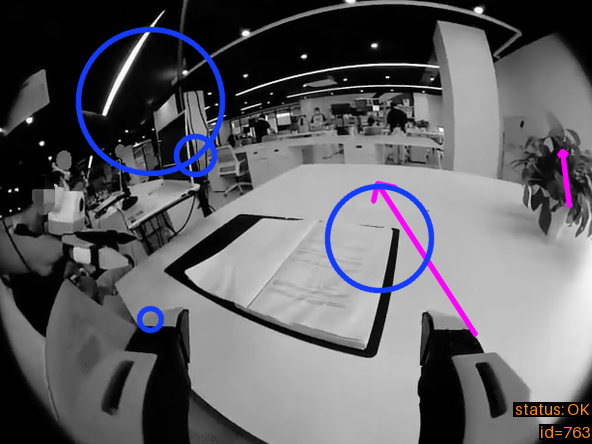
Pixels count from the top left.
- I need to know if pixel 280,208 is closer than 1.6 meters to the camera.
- yes
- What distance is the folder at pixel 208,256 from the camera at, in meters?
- ~0.46 meters
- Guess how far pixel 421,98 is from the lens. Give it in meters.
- ~4.79 meters
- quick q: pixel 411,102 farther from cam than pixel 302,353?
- yes
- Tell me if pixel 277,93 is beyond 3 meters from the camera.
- yes
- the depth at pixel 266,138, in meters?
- ~4.29 meters
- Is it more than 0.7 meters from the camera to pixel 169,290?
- no
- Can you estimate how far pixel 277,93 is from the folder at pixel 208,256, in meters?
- ~6.20 meters
